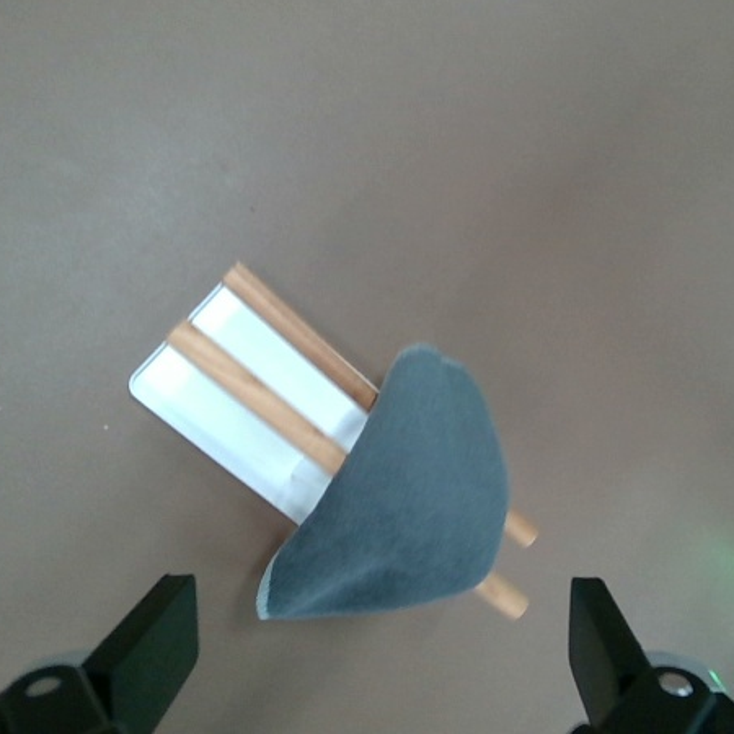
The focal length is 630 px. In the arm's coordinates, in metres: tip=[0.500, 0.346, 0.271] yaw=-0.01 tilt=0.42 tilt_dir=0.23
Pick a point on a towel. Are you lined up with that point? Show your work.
Towel: at (398, 508)
Going straight down, the gripper lands at: (249, 450)
Error right in the picture ≈ 0.053 m
Error up in the picture ≈ -0.013 m
Picture right, in the arm's axes = (cos(yaw), sin(yaw)) = (cos(-0.01), sin(-0.01)) = (1.000, -0.010)
Picture up, in the arm's axes = (-sin(yaw), cos(yaw)) = (0.010, 1.000)
Move = error right × picture right + error up × picture up = 0.053 × (1.000, -0.010) + (-0.013) × (0.010, 1.000) = (0.053, -0.014) m
Goal = tip + move = (0.500, 0.346) + (0.053, -0.014) = (0.553, 0.332) m
Distance to move = √(0.053² + (-0.014)²) = 0.055 m
Lined up (within 0.02 m)? 0.055 ≥ 0.02, so no
